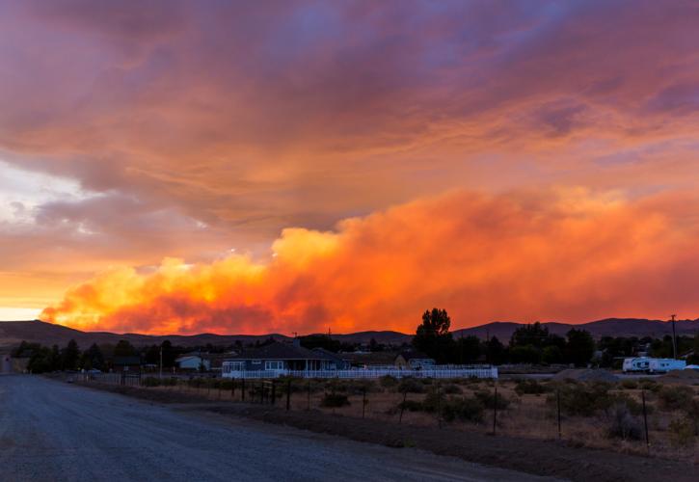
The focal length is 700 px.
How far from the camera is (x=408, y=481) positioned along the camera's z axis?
15242mm

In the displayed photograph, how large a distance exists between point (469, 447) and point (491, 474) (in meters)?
3.71

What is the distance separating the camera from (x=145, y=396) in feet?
178

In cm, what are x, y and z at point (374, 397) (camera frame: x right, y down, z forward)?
(166, 1035, 4612)

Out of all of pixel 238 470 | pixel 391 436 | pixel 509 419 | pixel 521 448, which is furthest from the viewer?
pixel 509 419

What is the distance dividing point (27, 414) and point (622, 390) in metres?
39.4

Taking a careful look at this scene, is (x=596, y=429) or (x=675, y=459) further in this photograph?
(x=596, y=429)

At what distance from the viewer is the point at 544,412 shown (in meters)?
32.8

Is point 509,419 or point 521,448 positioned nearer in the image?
point 521,448

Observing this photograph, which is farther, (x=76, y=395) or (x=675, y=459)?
(x=76, y=395)

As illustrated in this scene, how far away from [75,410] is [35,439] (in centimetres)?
1575

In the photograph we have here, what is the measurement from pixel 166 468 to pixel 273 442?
21.8 feet

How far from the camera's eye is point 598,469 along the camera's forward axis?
1641 centimetres

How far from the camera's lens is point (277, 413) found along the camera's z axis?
3341cm

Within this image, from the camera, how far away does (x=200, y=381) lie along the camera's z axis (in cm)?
7012

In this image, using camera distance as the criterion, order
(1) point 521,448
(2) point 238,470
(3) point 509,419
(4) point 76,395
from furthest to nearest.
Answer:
1. (4) point 76,395
2. (3) point 509,419
3. (1) point 521,448
4. (2) point 238,470

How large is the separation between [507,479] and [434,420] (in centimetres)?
1281

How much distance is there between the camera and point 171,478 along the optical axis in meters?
15.4

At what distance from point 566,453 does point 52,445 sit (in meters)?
15.6

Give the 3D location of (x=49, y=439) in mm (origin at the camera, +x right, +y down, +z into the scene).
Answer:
(-10356, 6843, 24125)

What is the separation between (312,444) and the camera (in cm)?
2281

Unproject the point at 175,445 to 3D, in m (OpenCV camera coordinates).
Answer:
(-5.41, 6.39, 21.78)

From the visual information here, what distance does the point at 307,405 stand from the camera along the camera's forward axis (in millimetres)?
38938
